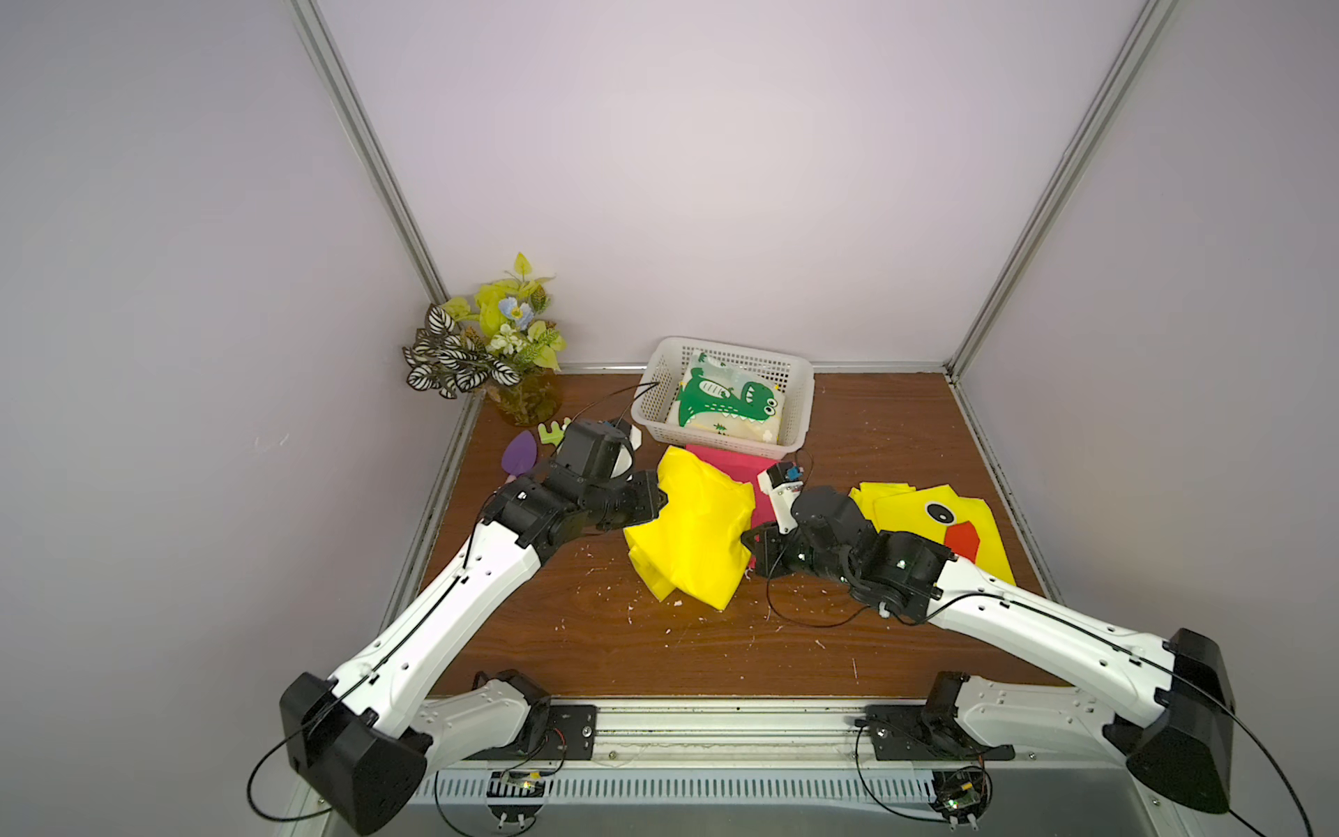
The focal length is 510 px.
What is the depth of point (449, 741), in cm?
50.8
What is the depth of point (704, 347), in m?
1.15
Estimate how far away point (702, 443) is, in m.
1.04
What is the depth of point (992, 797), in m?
0.69
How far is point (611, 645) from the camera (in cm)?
83.0
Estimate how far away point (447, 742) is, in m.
0.50
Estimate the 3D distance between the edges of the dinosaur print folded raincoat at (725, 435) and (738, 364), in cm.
18.0
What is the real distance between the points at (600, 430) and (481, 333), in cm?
53.9
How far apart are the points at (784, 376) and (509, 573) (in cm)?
79.8
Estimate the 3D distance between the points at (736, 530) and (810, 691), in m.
0.29
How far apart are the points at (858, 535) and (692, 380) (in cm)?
60.4
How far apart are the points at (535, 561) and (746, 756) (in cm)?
49.2
